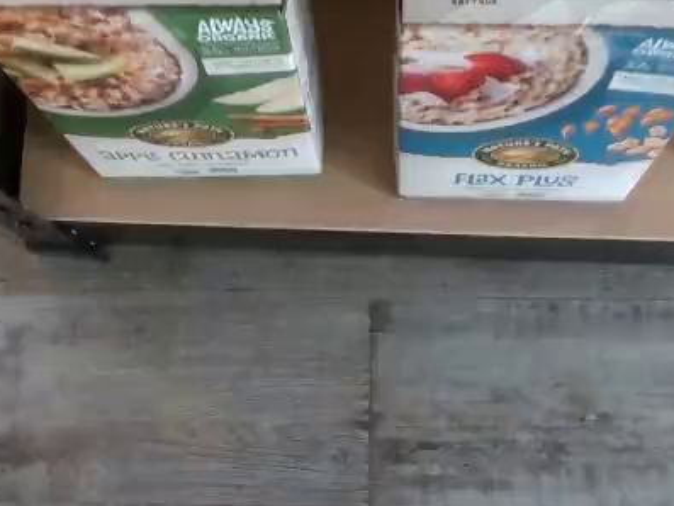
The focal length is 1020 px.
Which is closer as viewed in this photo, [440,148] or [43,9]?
[43,9]

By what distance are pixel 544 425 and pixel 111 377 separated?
27.4 centimetres

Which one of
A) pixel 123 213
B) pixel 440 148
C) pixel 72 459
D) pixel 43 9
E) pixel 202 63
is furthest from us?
pixel 72 459

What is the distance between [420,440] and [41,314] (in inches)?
10.04

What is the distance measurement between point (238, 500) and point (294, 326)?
113mm

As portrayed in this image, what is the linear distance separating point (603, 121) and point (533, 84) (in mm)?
47

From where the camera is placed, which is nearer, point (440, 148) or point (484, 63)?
point (484, 63)

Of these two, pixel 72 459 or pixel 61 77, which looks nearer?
pixel 61 77

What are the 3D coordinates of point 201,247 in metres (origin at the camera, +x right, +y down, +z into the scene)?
(-0.087, -0.004, 0.660)

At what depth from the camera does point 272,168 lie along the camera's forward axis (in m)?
0.56

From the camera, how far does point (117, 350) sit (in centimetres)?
65.3

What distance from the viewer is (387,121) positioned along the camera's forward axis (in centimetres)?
58.7

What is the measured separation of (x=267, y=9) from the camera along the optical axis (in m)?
0.39

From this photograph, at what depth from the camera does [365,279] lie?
650 millimetres

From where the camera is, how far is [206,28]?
394mm

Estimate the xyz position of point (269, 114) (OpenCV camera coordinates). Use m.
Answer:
(-0.032, -0.064, 0.482)

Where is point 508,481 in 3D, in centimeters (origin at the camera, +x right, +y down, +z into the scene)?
(10.5, 14.0, 61.8)

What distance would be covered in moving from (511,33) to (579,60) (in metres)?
0.04

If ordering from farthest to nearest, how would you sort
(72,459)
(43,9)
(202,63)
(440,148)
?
(72,459) → (440,148) → (202,63) → (43,9)

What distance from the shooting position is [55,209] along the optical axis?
0.59 meters

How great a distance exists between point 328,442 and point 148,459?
0.11 meters

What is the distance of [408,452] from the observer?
0.63 metres

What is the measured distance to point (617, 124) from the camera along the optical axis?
455mm
